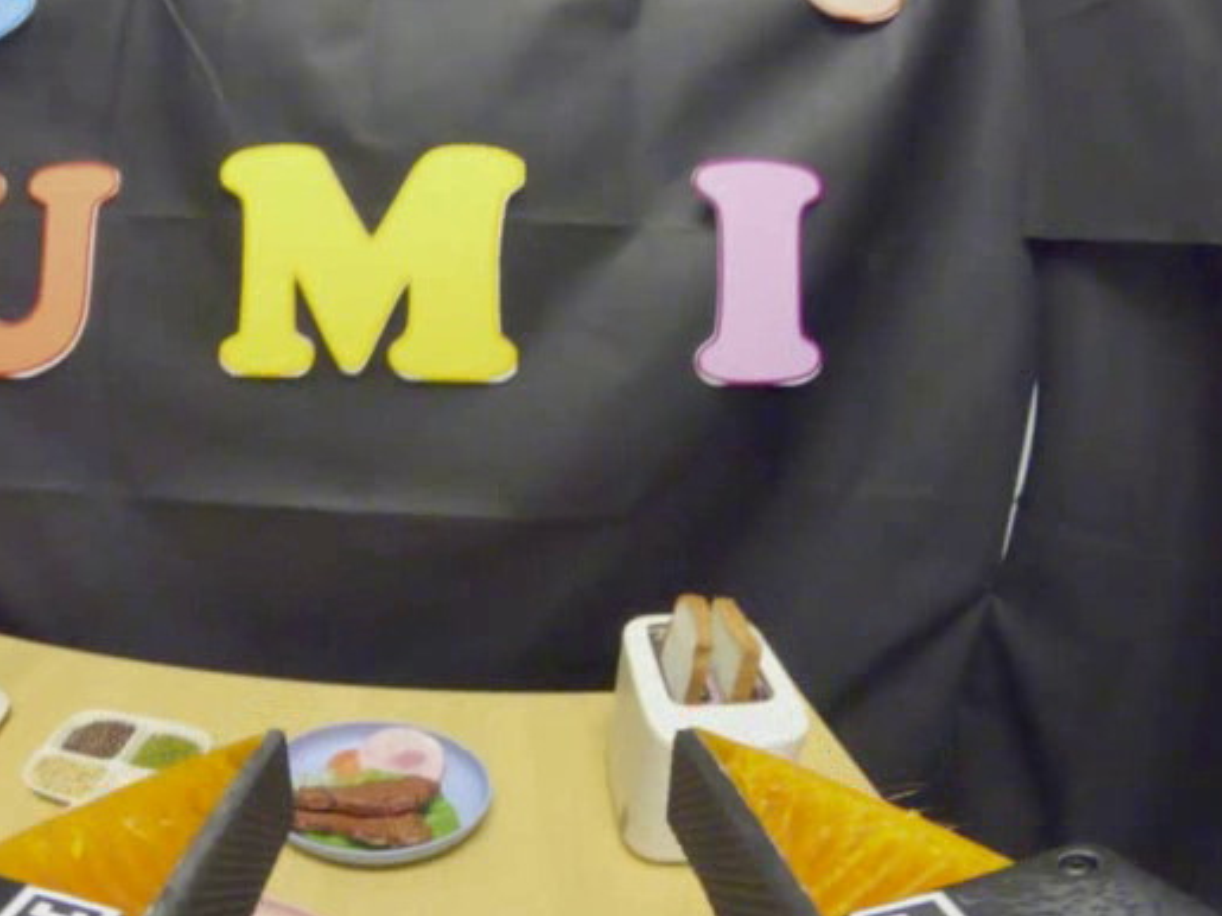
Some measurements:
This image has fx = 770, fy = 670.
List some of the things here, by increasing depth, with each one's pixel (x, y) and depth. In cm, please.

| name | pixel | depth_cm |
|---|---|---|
| white toaster | [646, 722] | 51.3 |
| grilled meat | [402, 796] | 54.4 |
| bread slice | [736, 656] | 55.0 |
| bread slice | [684, 649] | 57.7 |
| colourful foam letter | [435, 250] | 85.8 |
| colourful foam letter | [758, 340] | 88.0 |

